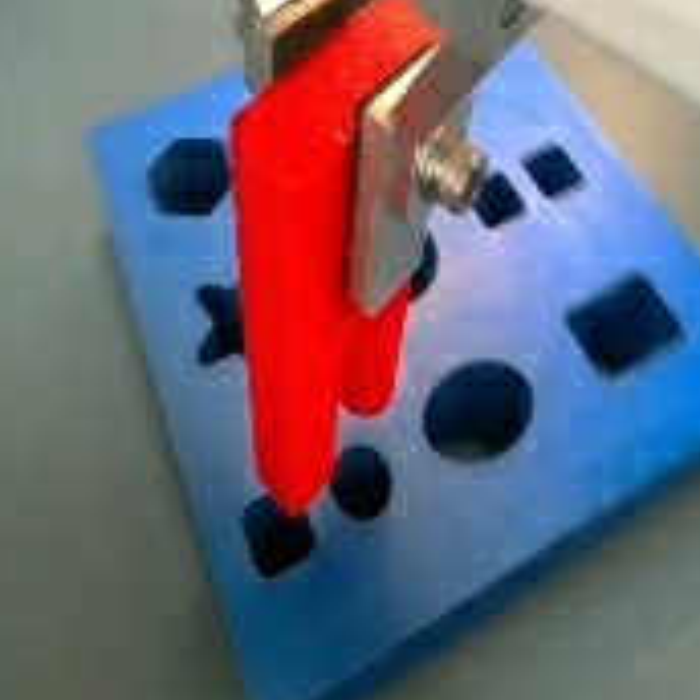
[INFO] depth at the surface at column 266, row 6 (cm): 12.4
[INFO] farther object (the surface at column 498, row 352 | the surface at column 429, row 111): surface at column 498, row 352
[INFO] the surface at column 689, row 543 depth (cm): 28.7
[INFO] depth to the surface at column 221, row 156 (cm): 31.5
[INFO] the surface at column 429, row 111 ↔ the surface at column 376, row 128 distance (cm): 0.9
